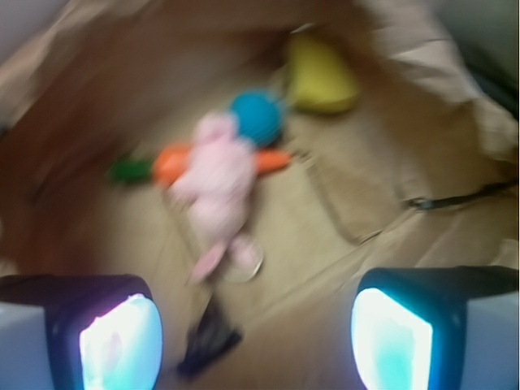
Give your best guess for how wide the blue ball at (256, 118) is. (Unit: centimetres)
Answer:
3.3 cm
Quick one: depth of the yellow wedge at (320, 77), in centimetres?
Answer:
18.1 cm
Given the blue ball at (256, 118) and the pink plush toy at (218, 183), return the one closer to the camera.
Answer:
the pink plush toy
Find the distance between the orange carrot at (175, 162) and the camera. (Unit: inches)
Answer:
7.2 in
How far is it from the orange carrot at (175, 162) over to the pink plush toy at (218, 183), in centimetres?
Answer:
4.6 cm
